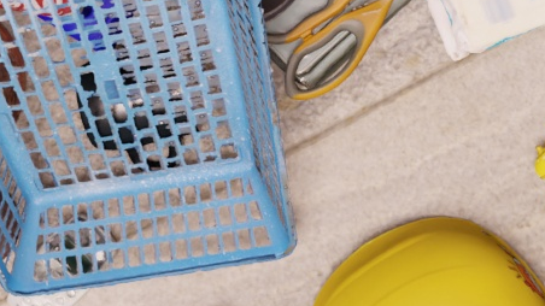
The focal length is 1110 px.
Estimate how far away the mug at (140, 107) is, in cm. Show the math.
Edges: (146, 54), (146, 170)
Actual size ~ 10.3 cm
Size in the image = 170 - 54 = 116 px
Distance from the camera = focal length * actual size / size in the image = 1110 * 10.3 / 116 = 98.6 cm
